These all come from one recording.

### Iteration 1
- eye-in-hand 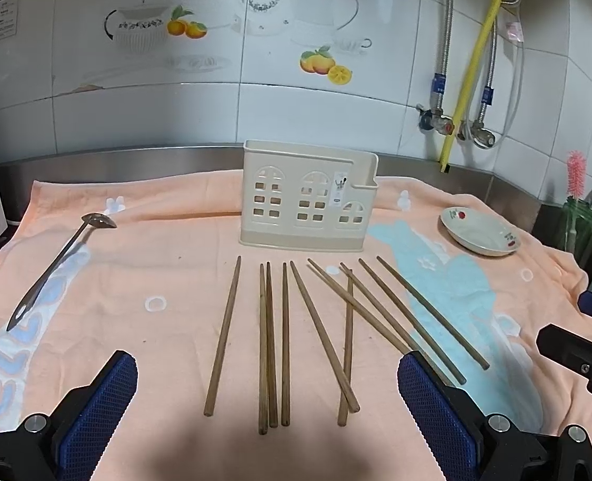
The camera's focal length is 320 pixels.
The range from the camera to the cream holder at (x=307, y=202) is 44.4 centimetres.
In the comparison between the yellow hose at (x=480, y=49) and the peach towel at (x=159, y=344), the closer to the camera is the peach towel.

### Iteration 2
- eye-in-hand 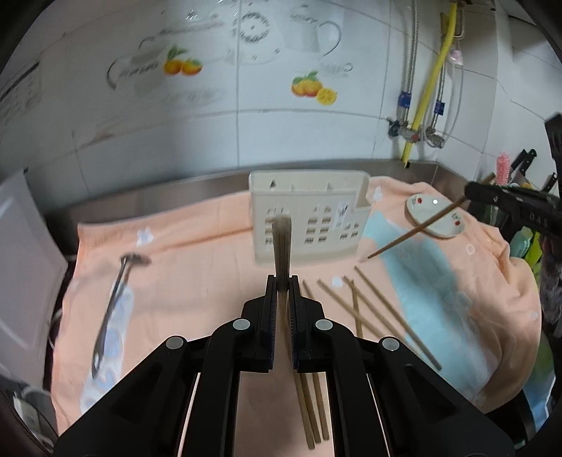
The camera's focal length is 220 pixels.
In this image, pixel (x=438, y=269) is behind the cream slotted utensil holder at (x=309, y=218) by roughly 4.9 centimetres.
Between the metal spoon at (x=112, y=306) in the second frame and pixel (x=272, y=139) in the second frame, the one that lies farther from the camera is pixel (x=272, y=139) in the second frame.
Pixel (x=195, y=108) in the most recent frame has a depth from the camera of 30.5 centimetres.

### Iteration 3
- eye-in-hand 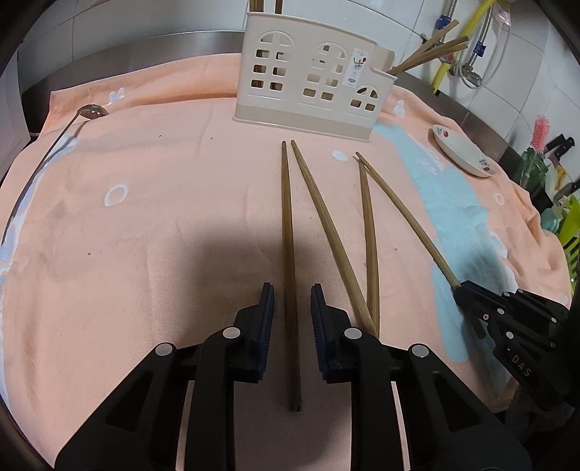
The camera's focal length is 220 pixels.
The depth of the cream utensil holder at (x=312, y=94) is 22.5 centimetres.
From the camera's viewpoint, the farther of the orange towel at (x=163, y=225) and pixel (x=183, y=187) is pixel (x=183, y=187).
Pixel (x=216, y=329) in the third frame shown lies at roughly 10.7 centimetres from the camera.
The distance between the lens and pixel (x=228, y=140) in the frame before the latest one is 36.4 centimetres.
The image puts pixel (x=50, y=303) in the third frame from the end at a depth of 28.3 centimetres.
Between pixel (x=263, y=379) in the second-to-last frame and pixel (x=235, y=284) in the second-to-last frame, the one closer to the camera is pixel (x=263, y=379) in the second-to-last frame.
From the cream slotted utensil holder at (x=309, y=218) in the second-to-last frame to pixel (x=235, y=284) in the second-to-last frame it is 15.3 centimetres.
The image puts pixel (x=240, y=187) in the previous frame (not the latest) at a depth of 40.0 centimetres.
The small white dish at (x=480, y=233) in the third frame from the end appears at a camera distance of 61.6 centimetres.
